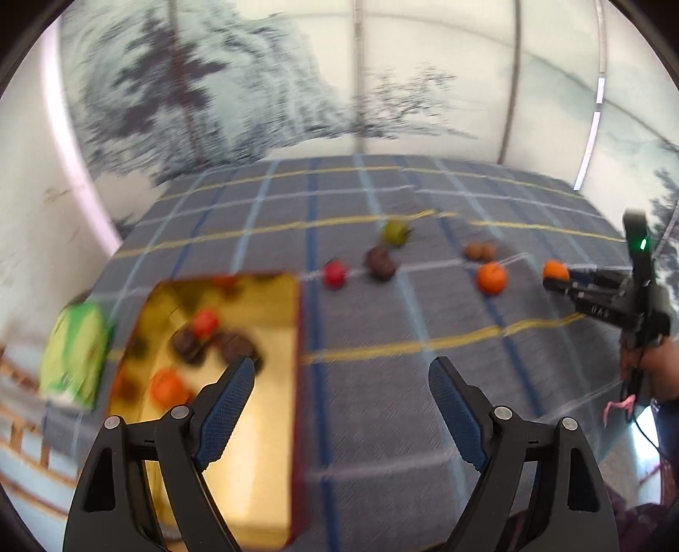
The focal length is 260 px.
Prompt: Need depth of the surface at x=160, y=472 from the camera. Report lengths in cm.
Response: approx. 15.3 centimetres

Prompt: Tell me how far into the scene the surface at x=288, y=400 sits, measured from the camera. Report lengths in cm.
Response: approx. 21.3 centimetres

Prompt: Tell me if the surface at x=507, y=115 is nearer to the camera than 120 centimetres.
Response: yes

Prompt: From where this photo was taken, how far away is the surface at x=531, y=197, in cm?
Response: approx. 48.3 centimetres

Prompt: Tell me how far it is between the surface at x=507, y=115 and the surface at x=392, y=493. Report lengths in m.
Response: approx. 0.978 metres

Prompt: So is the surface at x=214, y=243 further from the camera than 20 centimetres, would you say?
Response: yes

